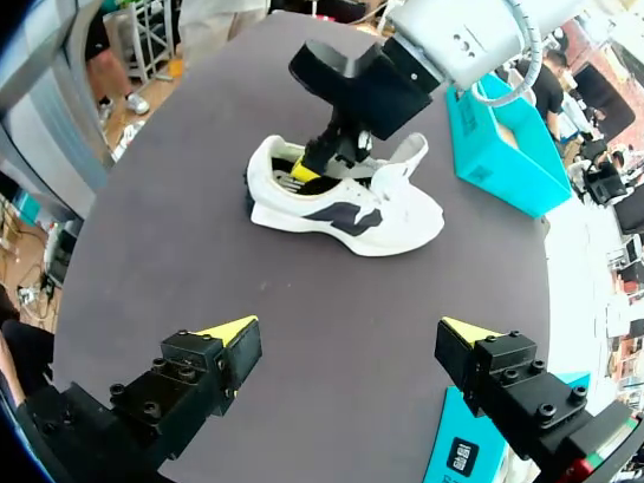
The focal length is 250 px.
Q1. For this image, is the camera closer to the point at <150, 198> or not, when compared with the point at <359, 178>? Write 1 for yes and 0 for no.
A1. 0

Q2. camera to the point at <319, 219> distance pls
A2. 30.4 centimeters

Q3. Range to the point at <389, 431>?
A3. 27.1 centimeters

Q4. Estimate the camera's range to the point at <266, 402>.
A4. 26.4 centimeters

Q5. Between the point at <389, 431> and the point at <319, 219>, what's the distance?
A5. 31.7 centimeters

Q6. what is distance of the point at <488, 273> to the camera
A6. 39.1 centimeters

